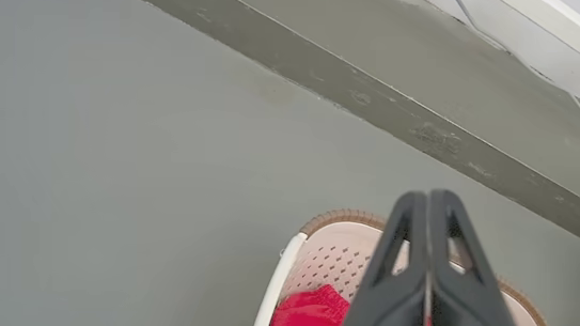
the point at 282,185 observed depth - 66 centimeters
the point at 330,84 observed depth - 77 centimeters
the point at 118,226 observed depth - 55 centimeters
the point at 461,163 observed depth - 78 centimeters
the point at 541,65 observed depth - 100 centimeters
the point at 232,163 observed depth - 65 centimeters
